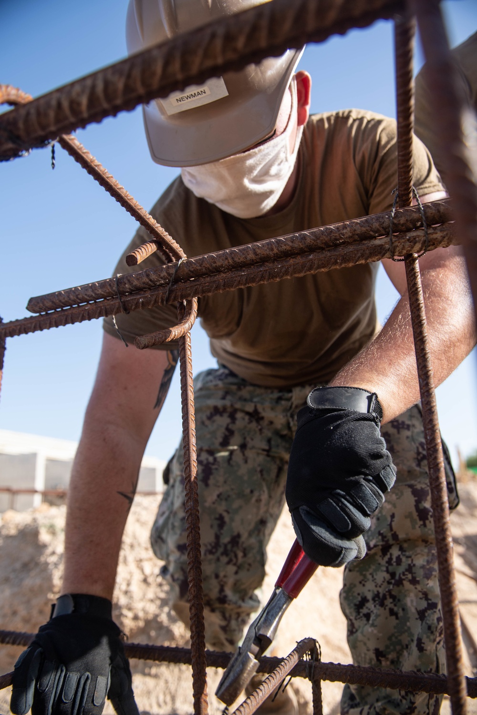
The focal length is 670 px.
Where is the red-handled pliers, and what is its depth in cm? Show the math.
Location: (265, 624)
Endpoints: (222, 701), (304, 553)
Size in pixels = sqrt((304 - 222)**2 + (701 - 553)**2) = 169 px
Physical size ~ 16.8 cm
Depth = focal length * physical size / size in pixels = 670 * 16.8 / 169 = 66.6 cm
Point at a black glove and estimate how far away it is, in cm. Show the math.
Location: (337, 473)
Endpoints: (329, 565), (345, 387)
Size in pixels = sqrt((345 - 329)**2 + (565 - 387)**2) = 179 px
Physical size ~ 15.3 cm
Depth = focal length * physical size / size in pixels = 670 * 15.3 / 179 = 57.3 cm
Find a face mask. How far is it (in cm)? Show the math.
Location: (248, 174)
Endpoints: (205, 199), (302, 129)
Size in pixels = sqrt((302 - 205)**2 + (199 - 129)**2) = 120 px
Physical size ~ 15.3 cm
Depth = focal length * physical size / size in pixels = 670 * 15.3 / 120 = 85.4 cm
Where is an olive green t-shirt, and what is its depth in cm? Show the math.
Location: (302, 304)
Endpoints: (213, 352), (393, 121)
Size in pixels = sqrt((393 - 213)**2 + (352 - 121)**2) = 293 px
Physical size ~ 41.9 cm
Depth = focal length * physical size / size in pixels = 670 * 41.9 / 293 = 95.8 cm
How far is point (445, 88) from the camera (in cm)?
34.5
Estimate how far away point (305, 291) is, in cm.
95.2
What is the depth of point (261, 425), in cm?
101.6
